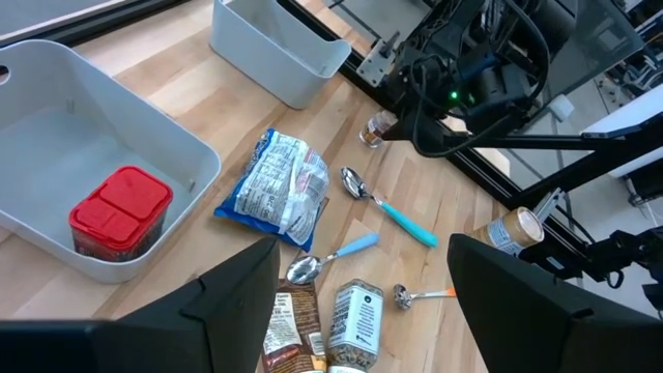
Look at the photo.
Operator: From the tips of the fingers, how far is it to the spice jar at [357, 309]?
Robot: 0.279 metres
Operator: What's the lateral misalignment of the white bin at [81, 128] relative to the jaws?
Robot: left: 0.275 metres
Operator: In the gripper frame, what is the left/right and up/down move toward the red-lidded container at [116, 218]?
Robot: left: 0.173 metres, down: 0.049 metres
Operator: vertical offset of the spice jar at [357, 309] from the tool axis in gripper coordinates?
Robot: down: 0.192 metres
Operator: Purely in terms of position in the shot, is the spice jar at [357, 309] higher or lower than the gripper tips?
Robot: lower
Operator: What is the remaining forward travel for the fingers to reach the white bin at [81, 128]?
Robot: 0.249 metres
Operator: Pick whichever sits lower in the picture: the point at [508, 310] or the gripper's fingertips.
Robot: the point at [508, 310]
